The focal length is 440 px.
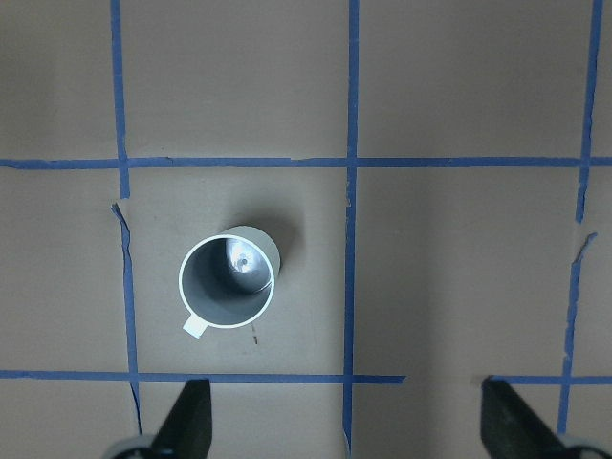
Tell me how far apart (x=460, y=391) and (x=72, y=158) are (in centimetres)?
48.8

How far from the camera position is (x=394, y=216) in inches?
18.35

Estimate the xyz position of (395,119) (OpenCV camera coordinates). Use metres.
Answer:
(0.089, -0.115, 0.453)

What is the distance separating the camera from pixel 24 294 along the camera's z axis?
0.485 metres

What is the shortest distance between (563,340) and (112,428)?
512 millimetres

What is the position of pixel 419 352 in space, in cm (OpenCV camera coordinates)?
(12.1, 13.2, 48.5)

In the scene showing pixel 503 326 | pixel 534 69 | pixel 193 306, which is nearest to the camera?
pixel 193 306

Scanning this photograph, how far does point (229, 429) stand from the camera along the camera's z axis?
19.75 inches

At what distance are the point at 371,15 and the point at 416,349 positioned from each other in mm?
351

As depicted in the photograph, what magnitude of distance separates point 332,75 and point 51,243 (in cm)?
34.8

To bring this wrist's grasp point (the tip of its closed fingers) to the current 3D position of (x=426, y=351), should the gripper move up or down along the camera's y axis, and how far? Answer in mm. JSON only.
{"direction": "down", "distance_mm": 74}

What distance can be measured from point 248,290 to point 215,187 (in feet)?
0.377

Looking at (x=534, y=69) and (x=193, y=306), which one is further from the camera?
(x=534, y=69)

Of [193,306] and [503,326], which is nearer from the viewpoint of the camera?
[193,306]

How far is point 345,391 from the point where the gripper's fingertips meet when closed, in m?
0.355

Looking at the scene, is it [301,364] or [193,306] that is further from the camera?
[301,364]

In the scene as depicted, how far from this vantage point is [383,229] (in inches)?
18.43

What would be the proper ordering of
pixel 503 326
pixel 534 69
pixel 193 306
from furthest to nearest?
1. pixel 503 326
2. pixel 534 69
3. pixel 193 306

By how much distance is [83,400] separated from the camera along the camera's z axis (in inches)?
19.69

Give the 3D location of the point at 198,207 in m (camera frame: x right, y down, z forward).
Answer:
(-0.117, -0.026, 0.470)

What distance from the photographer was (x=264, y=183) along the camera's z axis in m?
0.465

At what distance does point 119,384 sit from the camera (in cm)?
49.7

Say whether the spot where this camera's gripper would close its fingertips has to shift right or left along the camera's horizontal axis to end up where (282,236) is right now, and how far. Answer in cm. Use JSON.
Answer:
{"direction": "left", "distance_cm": 4.0}

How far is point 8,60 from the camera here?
453mm

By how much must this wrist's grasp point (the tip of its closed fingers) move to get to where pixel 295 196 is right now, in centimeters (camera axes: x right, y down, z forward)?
(-2.7, -9.4, 30.6)

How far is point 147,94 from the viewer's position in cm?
45.5

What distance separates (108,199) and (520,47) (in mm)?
450
